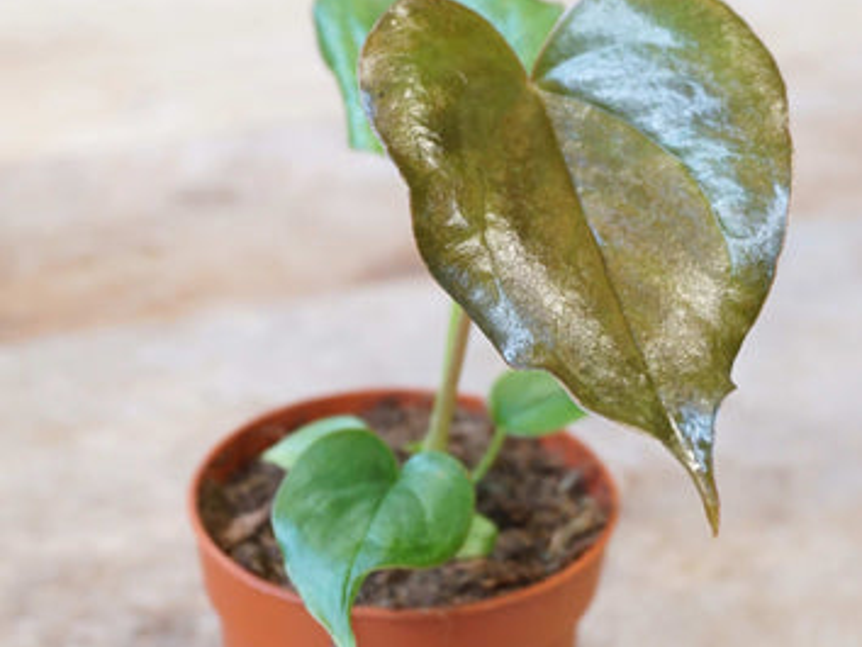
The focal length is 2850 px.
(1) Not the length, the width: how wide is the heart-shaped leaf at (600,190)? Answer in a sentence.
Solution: That'd be about 58mm.
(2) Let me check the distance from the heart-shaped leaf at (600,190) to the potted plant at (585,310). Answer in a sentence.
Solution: It's about 22mm.
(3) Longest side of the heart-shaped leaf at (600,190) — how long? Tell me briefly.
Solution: 86mm or so.
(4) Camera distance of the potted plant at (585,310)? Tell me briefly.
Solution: 413mm, roughly.
